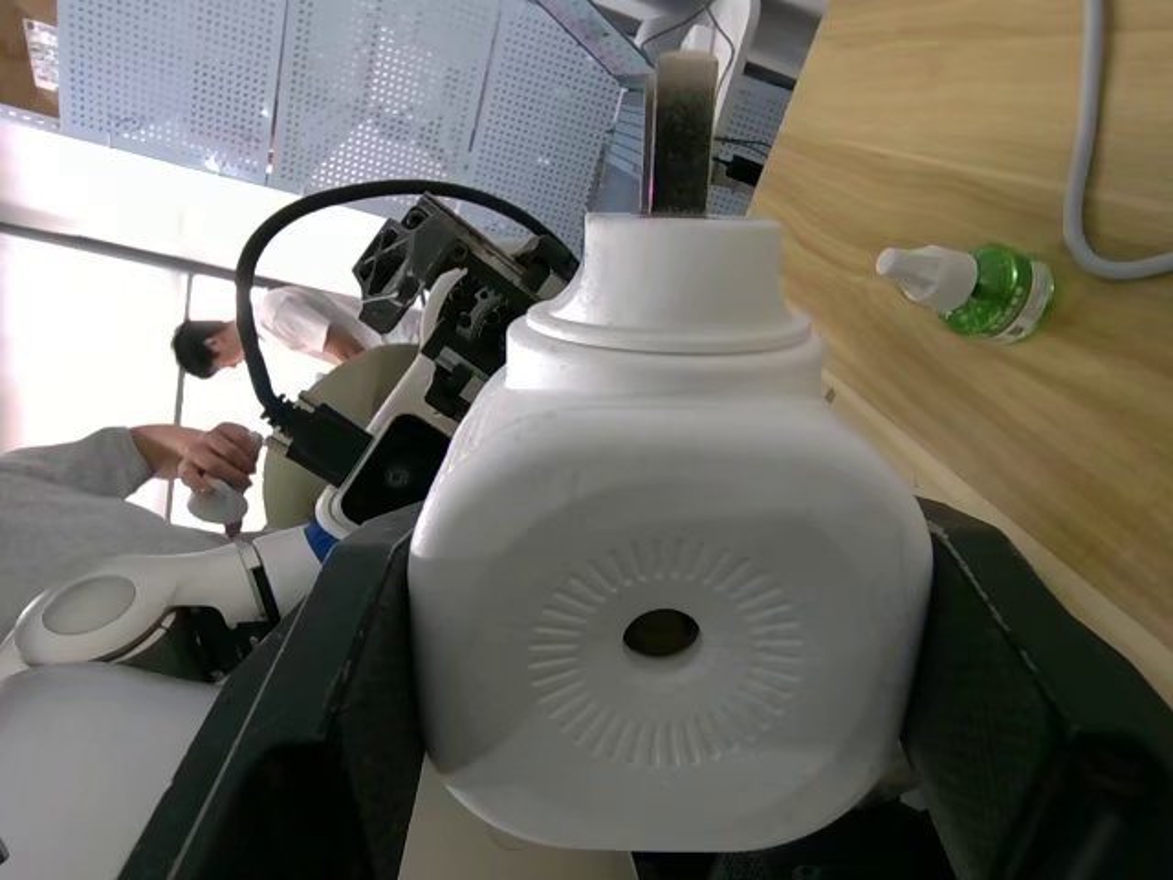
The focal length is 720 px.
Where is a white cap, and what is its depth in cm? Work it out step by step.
Pixel: (935, 275)
Endpoints: (880, 253), (971, 290)
Apparent span = √((971 - 880)² + (290 - 253)²) = 98 px
True span ≈ 4.6 cm
Distance = focal length × true span / apparent span = 720 × 4.6 / 98 = 33.8 cm
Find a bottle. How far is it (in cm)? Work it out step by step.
Pixel: (992, 294)
Endpoints: (906, 293), (1052, 293)
Apparent span = 1052 - 906 = 146 px
True span ≈ 6.7 cm
Distance = focal length × true span / apparent span = 720 × 6.7 / 146 = 33.0 cm
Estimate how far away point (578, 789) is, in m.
0.084
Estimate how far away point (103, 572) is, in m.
0.337
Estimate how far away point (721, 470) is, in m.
0.069
